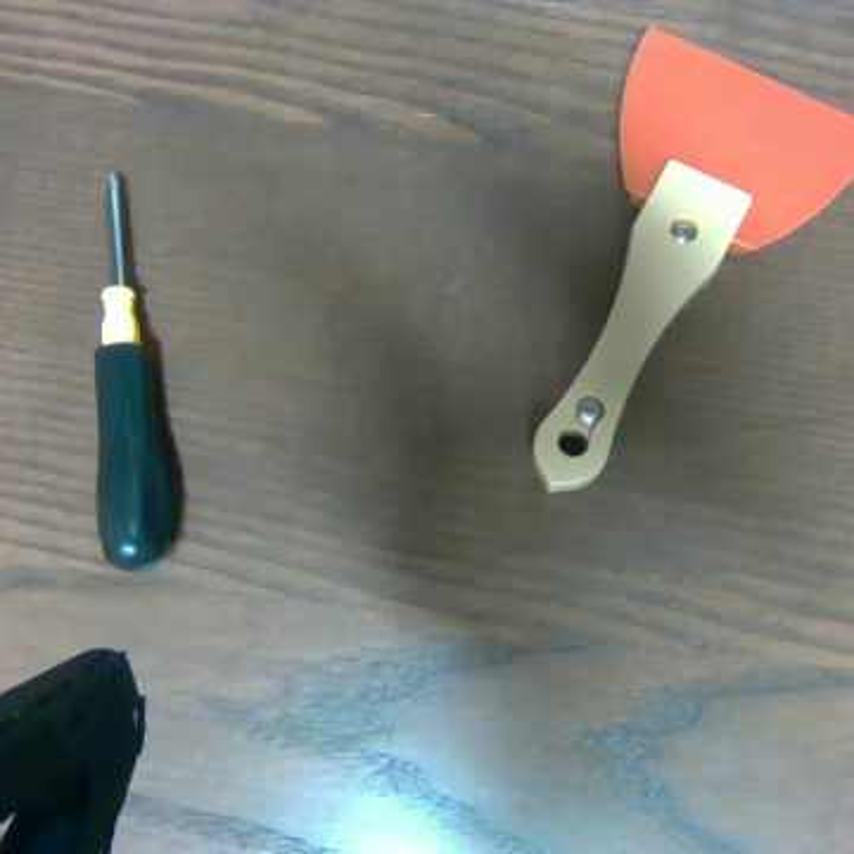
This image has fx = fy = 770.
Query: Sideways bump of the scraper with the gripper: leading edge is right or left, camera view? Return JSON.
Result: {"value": "right"}
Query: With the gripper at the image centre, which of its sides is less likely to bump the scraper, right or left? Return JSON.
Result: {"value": "left"}
